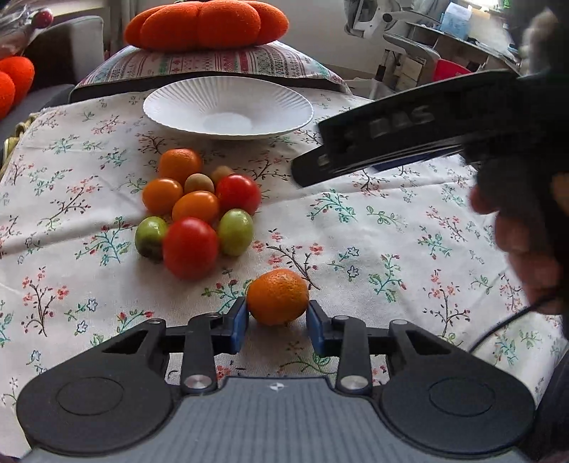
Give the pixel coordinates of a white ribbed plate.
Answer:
[227,106]

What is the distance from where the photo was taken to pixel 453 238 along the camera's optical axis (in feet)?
0.813

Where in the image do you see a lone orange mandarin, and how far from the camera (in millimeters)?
[277, 296], 135 millimeters

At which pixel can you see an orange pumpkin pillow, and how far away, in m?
[206,23], 0.341 m

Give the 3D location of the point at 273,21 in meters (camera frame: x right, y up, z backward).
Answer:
(-0.006, 0.448, -0.395)

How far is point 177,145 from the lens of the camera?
0.277 metres

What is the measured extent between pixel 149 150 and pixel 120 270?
161 mm

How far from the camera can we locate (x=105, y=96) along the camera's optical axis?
0.346 m

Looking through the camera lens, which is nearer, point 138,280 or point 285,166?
point 138,280

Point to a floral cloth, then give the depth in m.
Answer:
(391,228), 0.241 m

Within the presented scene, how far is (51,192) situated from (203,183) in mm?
183

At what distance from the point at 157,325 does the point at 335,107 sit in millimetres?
478

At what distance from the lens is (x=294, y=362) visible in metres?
0.149

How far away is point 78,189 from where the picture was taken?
214 millimetres

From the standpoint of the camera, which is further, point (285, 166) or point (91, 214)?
point (285, 166)

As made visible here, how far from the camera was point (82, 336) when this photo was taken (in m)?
0.133

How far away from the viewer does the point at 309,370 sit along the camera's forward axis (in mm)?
146

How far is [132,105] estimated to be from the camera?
1.102 ft

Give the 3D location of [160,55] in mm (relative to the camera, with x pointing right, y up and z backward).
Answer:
(-231, 374, -390)

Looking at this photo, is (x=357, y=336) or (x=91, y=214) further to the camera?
(x=91, y=214)

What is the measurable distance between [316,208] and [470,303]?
173mm

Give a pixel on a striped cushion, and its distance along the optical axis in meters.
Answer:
[213,64], 0.393 meters
